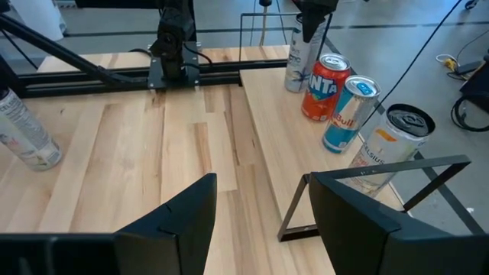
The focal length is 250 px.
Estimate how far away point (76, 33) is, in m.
2.44
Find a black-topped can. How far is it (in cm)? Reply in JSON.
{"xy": [399, 136], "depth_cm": 28.4}
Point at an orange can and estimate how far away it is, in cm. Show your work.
Pixel: (331, 66)
Edges: (311, 117), (339, 54)
Size in pixels = √((339 − 311)² + (117 − 54)²) = 69 px
True size ≈ 12.7 cm
Depth = focal length × true size / size in pixels = 250 × 12.7 / 69 = 46.0 cm
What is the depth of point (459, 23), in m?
3.02
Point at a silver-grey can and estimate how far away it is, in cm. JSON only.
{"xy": [26, 138], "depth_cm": 39.2}
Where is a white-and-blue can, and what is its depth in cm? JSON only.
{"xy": [361, 92], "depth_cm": 36.0}
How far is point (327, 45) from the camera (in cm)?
254.1
